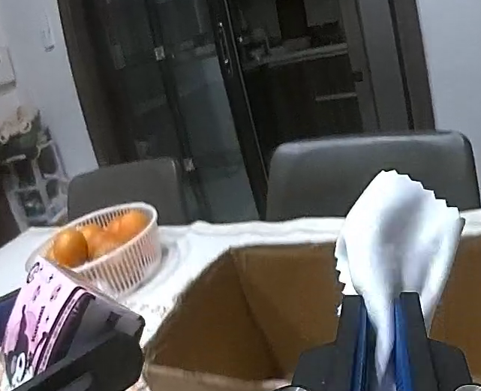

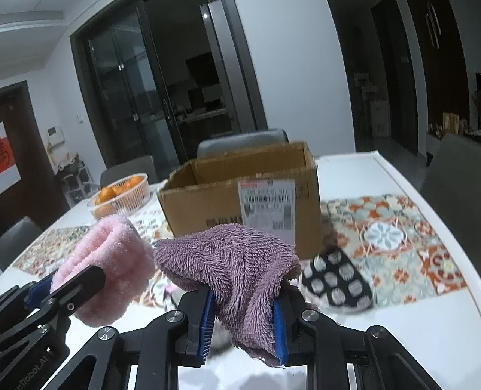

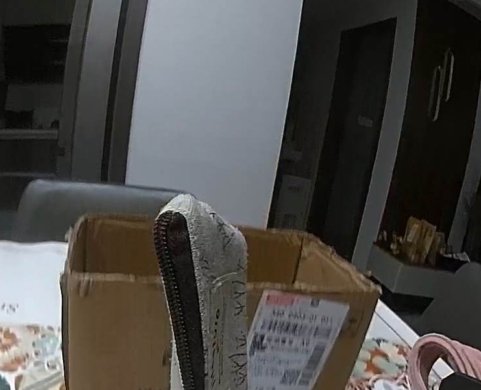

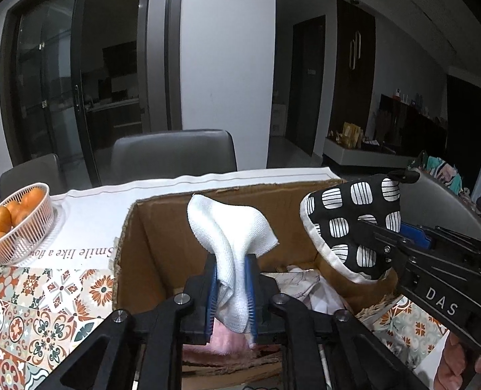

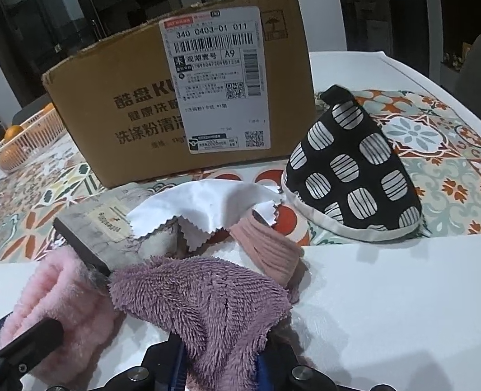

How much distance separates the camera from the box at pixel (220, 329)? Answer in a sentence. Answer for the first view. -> As far as I can tell, the box at pixel (220, 329) is 35.8 centimetres from the camera.
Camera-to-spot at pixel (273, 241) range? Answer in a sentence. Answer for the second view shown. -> In camera coordinates, the spot at pixel (273, 241) has a depth of 11.3 centimetres.
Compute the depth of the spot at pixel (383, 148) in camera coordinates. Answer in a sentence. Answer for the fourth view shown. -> Measured from the camera, the spot at pixel (383, 148) is 220.0 centimetres away.
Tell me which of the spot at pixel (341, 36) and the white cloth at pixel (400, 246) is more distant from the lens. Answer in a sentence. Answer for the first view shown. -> Seen from the camera, of the spot at pixel (341, 36) and the white cloth at pixel (400, 246) the further one is the spot at pixel (341, 36).
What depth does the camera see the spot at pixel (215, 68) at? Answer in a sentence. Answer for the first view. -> Looking through the camera, the spot at pixel (215, 68) is about 180.6 centimetres away.
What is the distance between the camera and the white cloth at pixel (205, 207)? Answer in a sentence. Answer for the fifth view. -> The white cloth at pixel (205, 207) appears at a camera distance of 18.1 centimetres.
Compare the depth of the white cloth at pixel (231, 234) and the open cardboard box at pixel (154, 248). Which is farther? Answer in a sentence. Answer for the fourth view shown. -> Measured from the camera, the farther of the white cloth at pixel (231, 234) and the open cardboard box at pixel (154, 248) is the open cardboard box.
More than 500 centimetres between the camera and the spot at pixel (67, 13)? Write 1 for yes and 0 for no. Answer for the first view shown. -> 0
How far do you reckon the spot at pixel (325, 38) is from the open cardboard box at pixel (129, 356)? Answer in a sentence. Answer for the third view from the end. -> The distance separating the spot at pixel (325, 38) and the open cardboard box at pixel (129, 356) is roughly 393.0 centimetres.
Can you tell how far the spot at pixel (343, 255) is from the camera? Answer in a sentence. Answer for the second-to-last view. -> The depth of the spot at pixel (343, 255) is 14.7 centimetres.
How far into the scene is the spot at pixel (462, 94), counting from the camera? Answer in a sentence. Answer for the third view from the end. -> The spot at pixel (462, 94) appears at a camera distance of 256.8 centimetres.
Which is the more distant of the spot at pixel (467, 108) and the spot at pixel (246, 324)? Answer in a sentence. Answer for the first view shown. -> Depth comparison of the spot at pixel (467, 108) and the spot at pixel (246, 324): the farther is the spot at pixel (467, 108).
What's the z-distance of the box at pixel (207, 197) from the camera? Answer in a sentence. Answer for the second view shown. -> The scene depth at the box at pixel (207, 197) is 31.3 centimetres.
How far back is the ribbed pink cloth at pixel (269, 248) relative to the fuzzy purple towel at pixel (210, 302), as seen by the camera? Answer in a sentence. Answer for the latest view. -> The ribbed pink cloth at pixel (269, 248) sits deeper in the scene than the fuzzy purple towel at pixel (210, 302), by 3.6 centimetres.
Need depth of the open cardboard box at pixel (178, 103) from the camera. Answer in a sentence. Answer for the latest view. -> The z-distance from the camera to the open cardboard box at pixel (178, 103) is 22.1 centimetres.
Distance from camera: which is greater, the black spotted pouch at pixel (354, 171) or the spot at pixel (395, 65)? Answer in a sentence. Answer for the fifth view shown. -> Comparing the spot at pixel (395, 65) and the black spotted pouch at pixel (354, 171), the more distant object is the spot at pixel (395, 65).
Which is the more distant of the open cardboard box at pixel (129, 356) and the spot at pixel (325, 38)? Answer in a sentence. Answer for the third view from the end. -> Of the open cardboard box at pixel (129, 356) and the spot at pixel (325, 38), the more distant from the viewpoint is the spot at pixel (325, 38).
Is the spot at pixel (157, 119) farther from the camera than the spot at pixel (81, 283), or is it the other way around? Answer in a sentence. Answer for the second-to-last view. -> Of the spot at pixel (157, 119) and the spot at pixel (81, 283), the one with the larger depth is the spot at pixel (157, 119).
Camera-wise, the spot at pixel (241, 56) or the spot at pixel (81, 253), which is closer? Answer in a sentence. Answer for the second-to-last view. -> Depth-wise, of the spot at pixel (241, 56) and the spot at pixel (81, 253), the nearer is the spot at pixel (81, 253).
